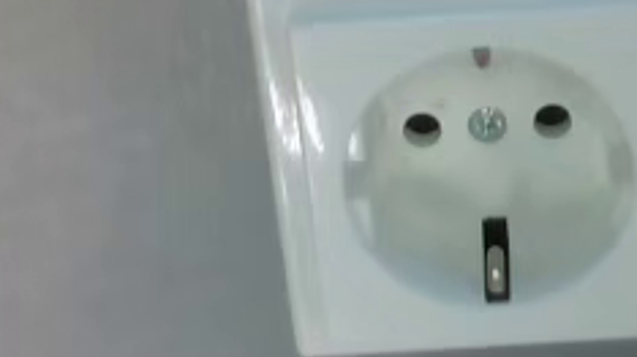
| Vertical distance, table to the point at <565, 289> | 1.9 inches |
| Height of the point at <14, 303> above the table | 0.0 inches |
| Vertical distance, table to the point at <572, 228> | 1.6 inches |
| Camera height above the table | 9.9 inches |
